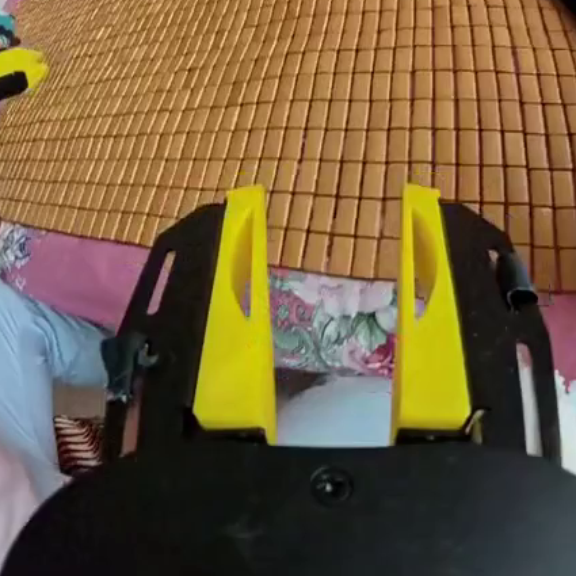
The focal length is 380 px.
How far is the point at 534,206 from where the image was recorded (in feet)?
0.916

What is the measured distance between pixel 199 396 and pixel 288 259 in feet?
0.947

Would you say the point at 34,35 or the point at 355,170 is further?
the point at 34,35

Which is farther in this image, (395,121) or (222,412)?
(395,121)

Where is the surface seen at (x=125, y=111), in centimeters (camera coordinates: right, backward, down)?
(-24.7, -49.1, -24.3)

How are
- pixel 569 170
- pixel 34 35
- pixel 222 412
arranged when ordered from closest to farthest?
pixel 222 412 < pixel 569 170 < pixel 34 35

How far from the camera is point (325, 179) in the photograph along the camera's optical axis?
35.6cm

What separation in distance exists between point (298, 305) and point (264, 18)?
39.3 cm

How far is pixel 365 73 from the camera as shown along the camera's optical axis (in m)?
0.360

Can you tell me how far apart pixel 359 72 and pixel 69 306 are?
0.481 metres

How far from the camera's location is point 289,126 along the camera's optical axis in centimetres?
38.2

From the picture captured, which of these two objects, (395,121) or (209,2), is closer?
(395,121)

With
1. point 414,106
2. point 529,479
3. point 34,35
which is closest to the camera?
point 529,479

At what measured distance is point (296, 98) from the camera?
1.266 feet

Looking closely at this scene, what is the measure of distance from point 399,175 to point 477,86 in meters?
0.131

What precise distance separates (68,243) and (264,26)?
1.321 ft

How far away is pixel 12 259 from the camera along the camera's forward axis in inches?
21.23

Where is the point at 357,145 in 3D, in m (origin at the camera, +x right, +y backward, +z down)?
(0.067, -0.349, -0.138)

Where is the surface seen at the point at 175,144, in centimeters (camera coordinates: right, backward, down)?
(-14.4, -43.8, -17.1)

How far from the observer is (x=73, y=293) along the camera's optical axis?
1.555 feet

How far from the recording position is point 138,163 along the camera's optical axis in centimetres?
45.5

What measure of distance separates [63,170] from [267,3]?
401 mm

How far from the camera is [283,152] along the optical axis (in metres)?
0.379
